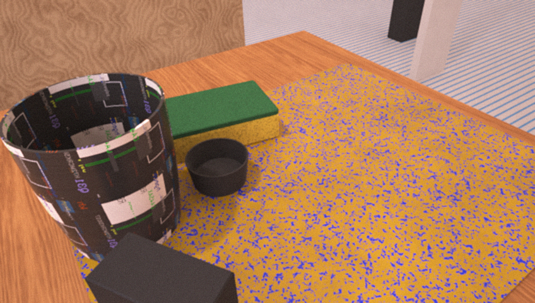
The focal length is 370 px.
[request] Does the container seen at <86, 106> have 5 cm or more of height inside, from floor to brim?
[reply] yes
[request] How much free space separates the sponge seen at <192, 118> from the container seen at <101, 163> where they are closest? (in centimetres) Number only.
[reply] 3
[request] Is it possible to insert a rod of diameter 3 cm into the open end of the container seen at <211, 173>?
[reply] yes
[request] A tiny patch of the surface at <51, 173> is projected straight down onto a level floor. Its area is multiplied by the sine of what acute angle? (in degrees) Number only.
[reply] 1
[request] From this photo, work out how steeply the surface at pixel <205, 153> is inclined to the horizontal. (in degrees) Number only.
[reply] 82
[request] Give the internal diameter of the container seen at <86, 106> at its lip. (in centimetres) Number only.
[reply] 9
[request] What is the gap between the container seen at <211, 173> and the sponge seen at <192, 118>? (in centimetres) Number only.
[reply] 1
